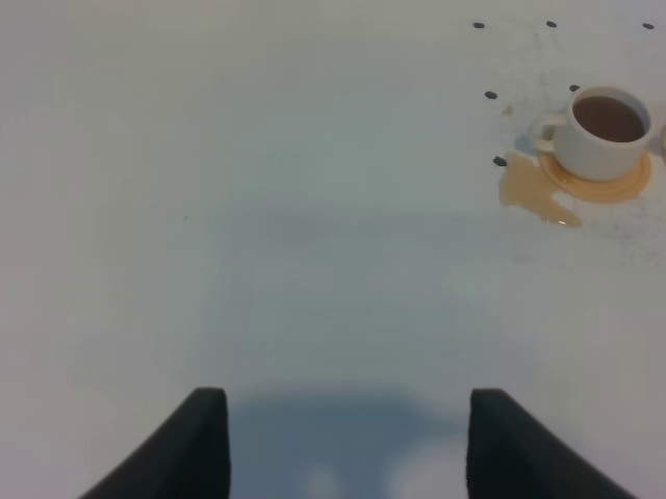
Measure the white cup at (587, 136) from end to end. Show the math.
Real size ~ 5.9 cm
Opposite edges: (567, 168), (619, 89)
Size in pixels = sqrt((619 - 567)**2 + (168 - 89)**2) = 95 px
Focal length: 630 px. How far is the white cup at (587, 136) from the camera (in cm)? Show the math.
Distance = focal length * real size / size in pixels = 630 * 5.9 / 95 = 39.1 cm
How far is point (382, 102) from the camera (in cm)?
43.6
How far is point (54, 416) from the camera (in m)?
0.30
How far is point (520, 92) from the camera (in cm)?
44.1
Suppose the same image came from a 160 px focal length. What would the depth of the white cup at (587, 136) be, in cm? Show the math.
Distance = focal length * real size / size in pixels = 160 * 5.9 / 95 = 9.9 cm
